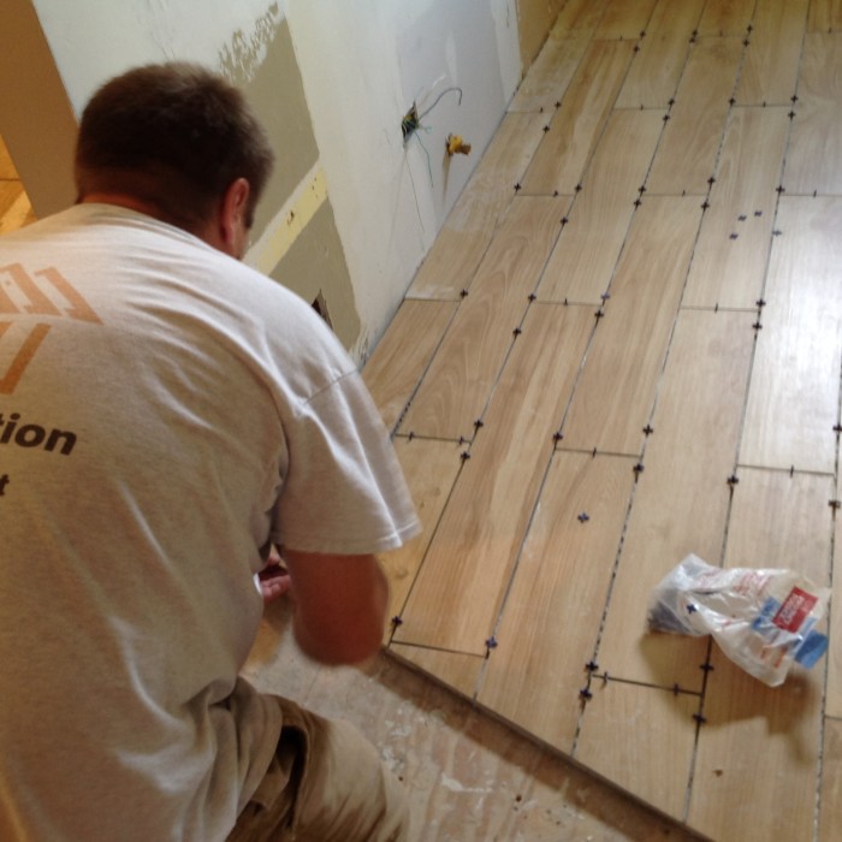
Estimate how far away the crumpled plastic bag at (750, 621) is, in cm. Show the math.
Opposite edges: (668, 572), (826, 652)
True span: about 33.5 cm
Span in the image = sqrt((826 - 668)^2 + (652 - 572)^2) = 177 px
Focal length: about 890 px
Depth = focal length * true span / span in the image = 890 * 33.5 / 177 = 168.4 cm
